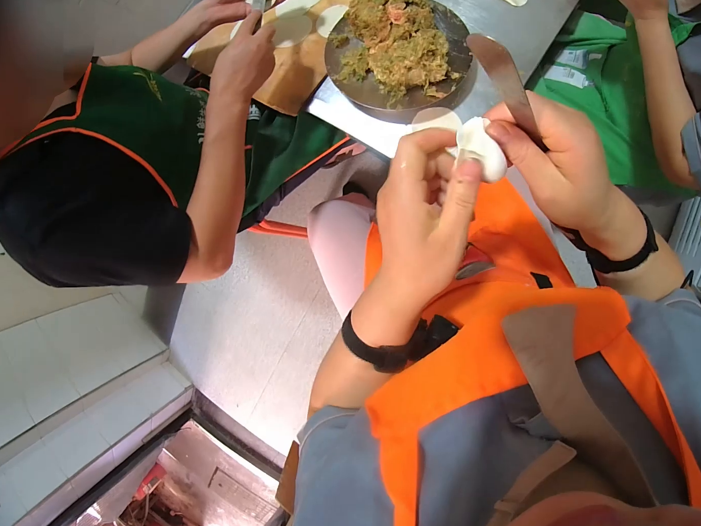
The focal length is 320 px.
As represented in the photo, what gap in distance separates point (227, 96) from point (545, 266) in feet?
1.778

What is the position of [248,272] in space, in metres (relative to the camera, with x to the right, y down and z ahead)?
(-0.436, 0.040, 1.298)

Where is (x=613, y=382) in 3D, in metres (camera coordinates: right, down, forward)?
(0.190, 0.088, 0.157)

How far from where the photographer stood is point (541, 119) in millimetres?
148

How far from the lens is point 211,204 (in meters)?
0.381

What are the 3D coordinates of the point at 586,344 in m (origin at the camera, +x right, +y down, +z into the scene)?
(0.183, 0.063, 0.189)

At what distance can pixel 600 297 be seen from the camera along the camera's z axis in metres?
0.199

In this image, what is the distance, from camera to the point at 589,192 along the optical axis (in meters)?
0.153

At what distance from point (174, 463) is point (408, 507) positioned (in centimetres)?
241.9

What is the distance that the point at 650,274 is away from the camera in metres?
0.194

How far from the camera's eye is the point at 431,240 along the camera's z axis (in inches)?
8.01

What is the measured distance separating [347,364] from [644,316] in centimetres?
27.4

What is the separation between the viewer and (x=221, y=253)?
1.391 feet

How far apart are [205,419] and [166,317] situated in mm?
607

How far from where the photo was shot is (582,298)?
0.709ft

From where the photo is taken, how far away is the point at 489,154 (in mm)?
180

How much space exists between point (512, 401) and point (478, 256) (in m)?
0.320
